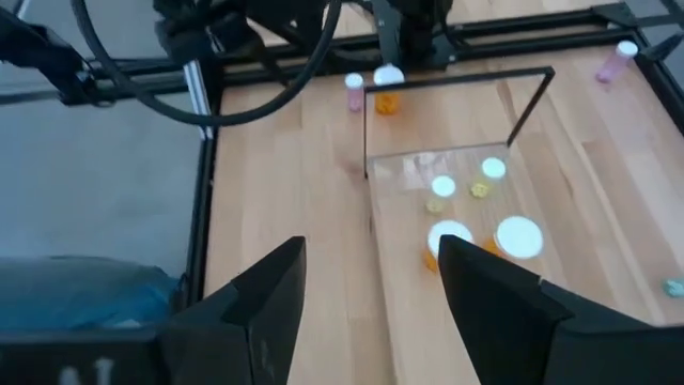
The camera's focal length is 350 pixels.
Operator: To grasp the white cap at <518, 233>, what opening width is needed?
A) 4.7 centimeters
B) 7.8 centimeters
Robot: A)
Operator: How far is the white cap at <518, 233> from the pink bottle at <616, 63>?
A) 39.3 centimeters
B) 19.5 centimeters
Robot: A)
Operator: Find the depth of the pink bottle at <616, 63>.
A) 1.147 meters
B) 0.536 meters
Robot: B)
